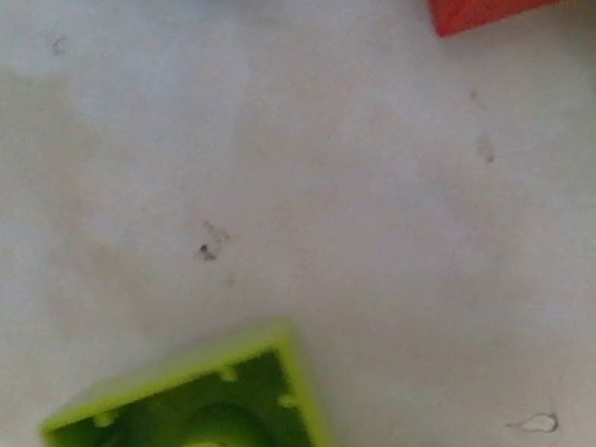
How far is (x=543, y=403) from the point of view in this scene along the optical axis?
0.295 feet

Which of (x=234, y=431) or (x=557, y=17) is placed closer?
(x=234, y=431)

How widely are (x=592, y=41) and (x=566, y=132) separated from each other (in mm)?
14

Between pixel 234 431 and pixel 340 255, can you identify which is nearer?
pixel 234 431

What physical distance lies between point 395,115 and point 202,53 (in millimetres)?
30

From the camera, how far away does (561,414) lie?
9.0 cm

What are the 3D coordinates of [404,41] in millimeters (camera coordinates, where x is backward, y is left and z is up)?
(-91, -16, 27)

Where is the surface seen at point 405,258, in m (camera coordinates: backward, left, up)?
(-0.090, -0.016, -0.005)

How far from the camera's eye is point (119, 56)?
0.09m

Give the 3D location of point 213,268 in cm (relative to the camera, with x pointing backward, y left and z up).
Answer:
(-9.1, 1.3, -0.7)

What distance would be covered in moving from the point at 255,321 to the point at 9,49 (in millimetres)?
56

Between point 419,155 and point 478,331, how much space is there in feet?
0.09

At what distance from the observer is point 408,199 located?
90 mm

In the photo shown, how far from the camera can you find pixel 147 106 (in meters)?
0.09

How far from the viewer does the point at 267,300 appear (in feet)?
0.30

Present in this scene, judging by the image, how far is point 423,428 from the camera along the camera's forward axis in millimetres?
90

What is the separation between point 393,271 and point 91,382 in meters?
0.05

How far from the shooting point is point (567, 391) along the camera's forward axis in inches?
3.54

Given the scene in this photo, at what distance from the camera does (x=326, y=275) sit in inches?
3.57
